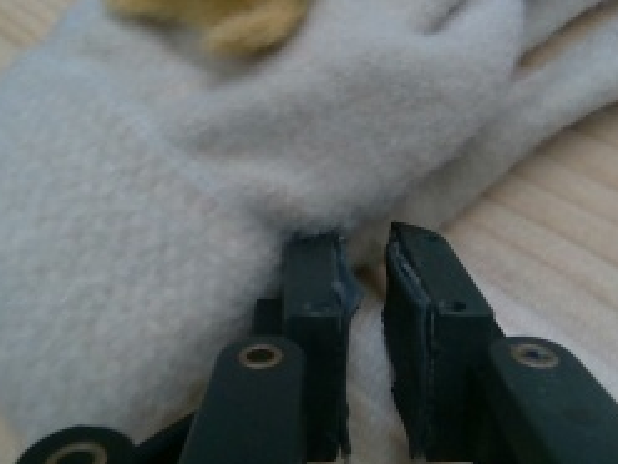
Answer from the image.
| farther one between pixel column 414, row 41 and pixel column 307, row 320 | pixel column 414, row 41 |
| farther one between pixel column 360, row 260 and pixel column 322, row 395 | pixel column 360, row 260 |
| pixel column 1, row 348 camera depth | 9 centimeters |
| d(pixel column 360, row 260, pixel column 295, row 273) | 2 centimeters |
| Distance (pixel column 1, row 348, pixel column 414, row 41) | 9 centimeters |
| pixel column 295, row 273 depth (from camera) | 8 centimeters |
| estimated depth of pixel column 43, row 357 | 9 centimeters |
